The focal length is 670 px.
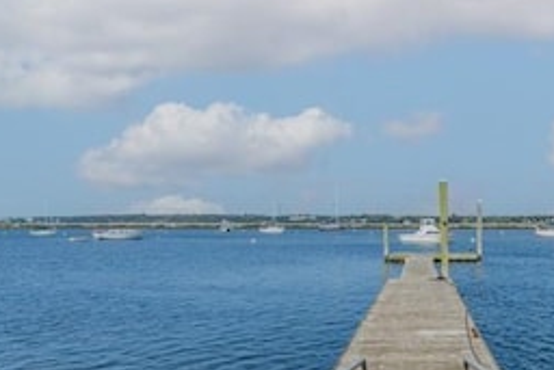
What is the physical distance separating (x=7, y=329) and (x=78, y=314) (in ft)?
13.8

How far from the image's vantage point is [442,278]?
101 feet

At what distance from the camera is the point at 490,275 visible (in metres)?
51.1

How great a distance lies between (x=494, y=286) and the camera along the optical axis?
139 ft

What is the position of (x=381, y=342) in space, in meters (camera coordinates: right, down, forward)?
(2.44, 3.67, 15.06)

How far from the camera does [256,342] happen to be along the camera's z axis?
23417 mm

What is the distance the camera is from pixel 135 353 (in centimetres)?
2218

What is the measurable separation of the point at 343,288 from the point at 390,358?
28350mm

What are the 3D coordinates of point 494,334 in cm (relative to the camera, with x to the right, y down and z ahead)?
(829, 575, 2417)

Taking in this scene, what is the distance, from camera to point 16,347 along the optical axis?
24.1 meters

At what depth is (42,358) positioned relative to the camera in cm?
2209

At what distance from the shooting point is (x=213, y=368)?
19.6 m

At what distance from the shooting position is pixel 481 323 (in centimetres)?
2681

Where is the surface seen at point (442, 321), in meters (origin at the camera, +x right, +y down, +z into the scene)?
(4.59, 3.81, 17.83)
